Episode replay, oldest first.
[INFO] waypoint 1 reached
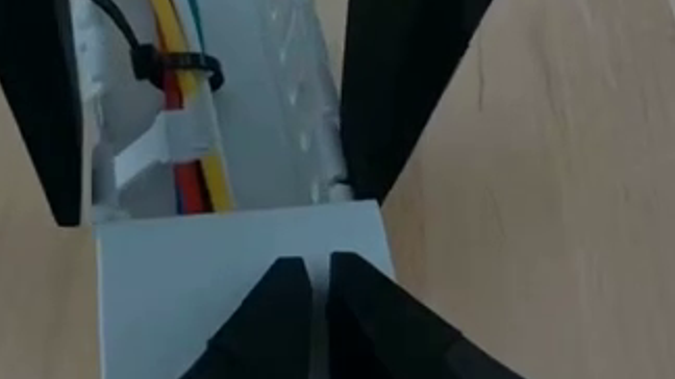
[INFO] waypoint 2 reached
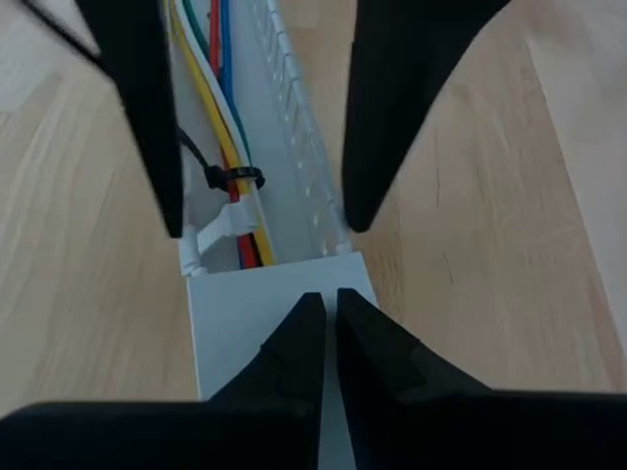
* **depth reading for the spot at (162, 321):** 153 mm
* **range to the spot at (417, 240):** 185 mm
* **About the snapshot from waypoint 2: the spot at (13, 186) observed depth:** 174 mm
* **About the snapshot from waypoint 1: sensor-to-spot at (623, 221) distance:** 190 mm
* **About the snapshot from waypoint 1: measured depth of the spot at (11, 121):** 169 mm
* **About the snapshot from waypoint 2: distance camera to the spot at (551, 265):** 187 mm
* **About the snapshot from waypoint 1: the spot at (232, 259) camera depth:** 108 mm
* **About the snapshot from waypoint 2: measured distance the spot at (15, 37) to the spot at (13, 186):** 103 mm
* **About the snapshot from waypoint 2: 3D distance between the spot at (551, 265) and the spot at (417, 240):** 58 mm
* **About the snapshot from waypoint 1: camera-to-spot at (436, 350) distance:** 73 mm
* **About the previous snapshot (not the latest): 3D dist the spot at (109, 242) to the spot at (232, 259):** 20 mm
